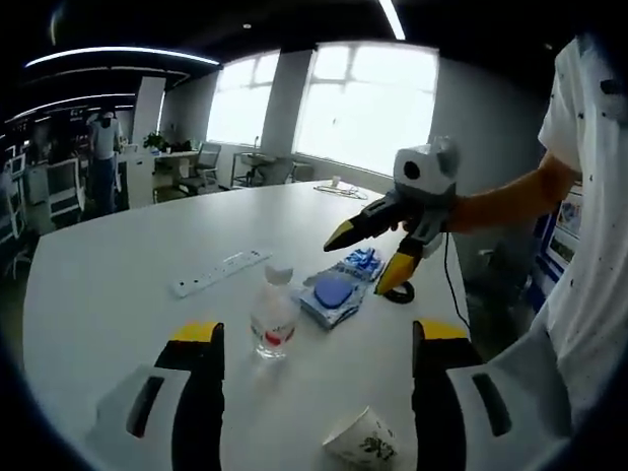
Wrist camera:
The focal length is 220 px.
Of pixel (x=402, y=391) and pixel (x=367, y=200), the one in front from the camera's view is pixel (x=402, y=391).
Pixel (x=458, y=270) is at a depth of 69.9 centimetres.
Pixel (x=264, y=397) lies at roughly 22.6 centimetres from the camera.
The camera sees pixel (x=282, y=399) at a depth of 22.9 centimetres.
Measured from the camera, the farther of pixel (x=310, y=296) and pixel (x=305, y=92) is pixel (x=305, y=92).
